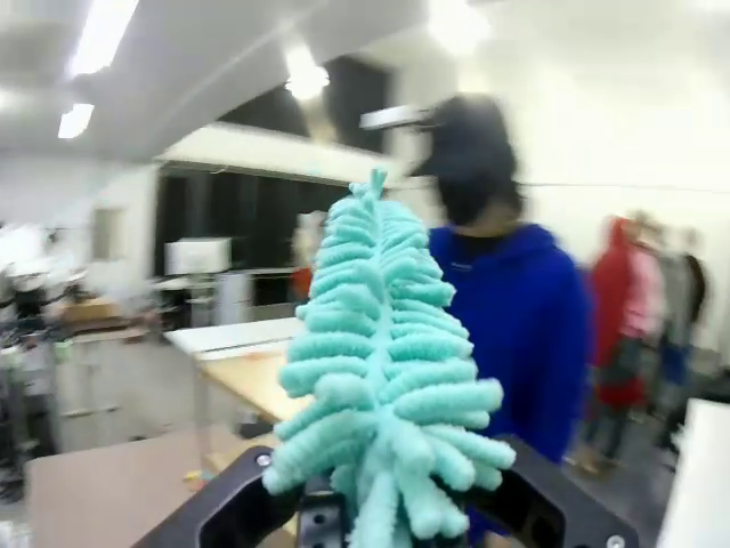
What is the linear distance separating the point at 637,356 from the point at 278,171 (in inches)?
200.32

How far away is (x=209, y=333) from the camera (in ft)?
6.895

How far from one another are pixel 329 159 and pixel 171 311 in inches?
124.24

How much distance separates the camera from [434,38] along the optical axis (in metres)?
4.818

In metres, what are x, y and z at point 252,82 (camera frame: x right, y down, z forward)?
(-0.746, -1.331, 2.417)

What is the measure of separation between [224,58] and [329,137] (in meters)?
3.909

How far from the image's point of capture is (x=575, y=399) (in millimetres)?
628

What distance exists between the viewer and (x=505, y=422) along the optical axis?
2.296ft

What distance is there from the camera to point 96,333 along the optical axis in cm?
183.0

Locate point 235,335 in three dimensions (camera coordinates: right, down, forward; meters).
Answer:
(-0.689, 0.267, 2.091)

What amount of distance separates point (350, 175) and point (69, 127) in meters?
4.110

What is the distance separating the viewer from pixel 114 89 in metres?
2.491

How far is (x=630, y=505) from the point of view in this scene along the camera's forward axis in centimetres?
167.9

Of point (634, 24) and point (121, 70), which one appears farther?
point (634, 24)

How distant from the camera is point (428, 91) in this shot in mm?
5574

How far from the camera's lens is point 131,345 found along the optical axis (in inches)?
175.40

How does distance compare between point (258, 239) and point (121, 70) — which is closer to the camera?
point (121, 70)

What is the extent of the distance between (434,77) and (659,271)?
14.065 feet

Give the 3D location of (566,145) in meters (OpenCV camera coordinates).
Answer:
(2.225, -1.541, 4.005)

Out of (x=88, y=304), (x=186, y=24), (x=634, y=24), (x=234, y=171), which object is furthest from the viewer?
(x=234, y=171)

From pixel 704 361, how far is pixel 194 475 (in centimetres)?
435.9

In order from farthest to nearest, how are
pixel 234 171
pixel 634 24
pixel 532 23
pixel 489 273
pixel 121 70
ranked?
pixel 234 171
pixel 532 23
pixel 634 24
pixel 121 70
pixel 489 273
